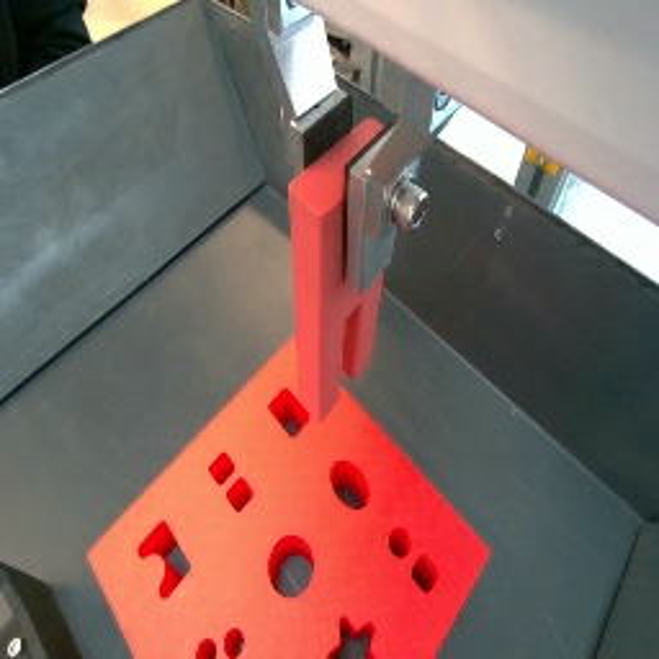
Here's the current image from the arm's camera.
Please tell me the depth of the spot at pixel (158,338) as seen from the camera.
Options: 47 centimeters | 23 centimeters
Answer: 47 centimeters
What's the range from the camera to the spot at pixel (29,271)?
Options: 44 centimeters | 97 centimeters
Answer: 44 centimeters
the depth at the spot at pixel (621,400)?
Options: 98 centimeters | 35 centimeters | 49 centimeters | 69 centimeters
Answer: 35 centimeters
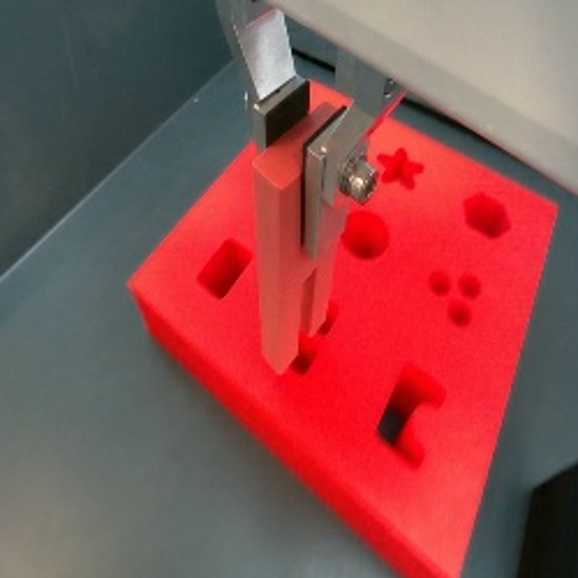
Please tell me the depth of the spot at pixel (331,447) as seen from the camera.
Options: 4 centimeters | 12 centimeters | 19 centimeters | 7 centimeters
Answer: 19 centimeters
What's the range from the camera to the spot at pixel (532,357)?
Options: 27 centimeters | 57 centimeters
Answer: 27 centimeters
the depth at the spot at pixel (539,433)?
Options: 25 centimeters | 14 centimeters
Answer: 25 centimeters
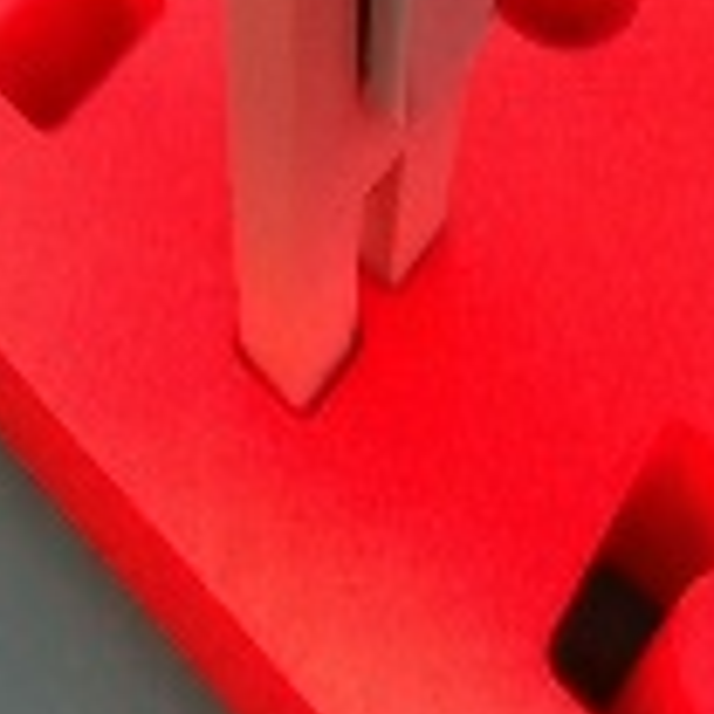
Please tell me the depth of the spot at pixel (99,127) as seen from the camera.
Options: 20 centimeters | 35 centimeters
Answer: 20 centimeters
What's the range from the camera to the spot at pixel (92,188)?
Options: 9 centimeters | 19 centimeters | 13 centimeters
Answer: 19 centimeters
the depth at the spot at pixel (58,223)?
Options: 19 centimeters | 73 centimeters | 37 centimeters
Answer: 19 centimeters
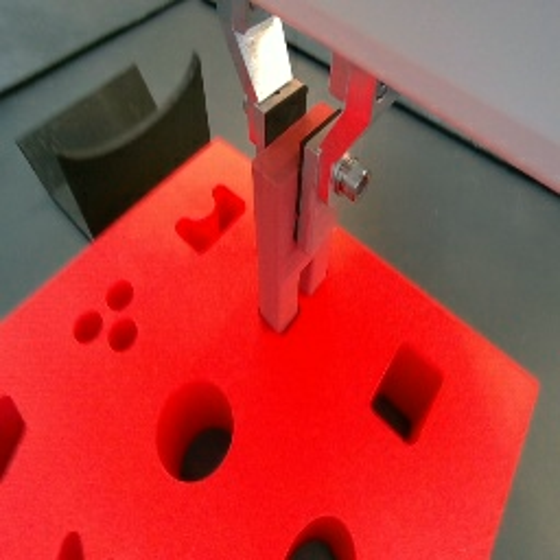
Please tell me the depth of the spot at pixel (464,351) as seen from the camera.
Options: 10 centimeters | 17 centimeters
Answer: 17 centimeters
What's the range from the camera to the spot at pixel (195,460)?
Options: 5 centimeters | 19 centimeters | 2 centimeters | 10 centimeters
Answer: 19 centimeters
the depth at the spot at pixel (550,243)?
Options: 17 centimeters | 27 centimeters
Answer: 27 centimeters
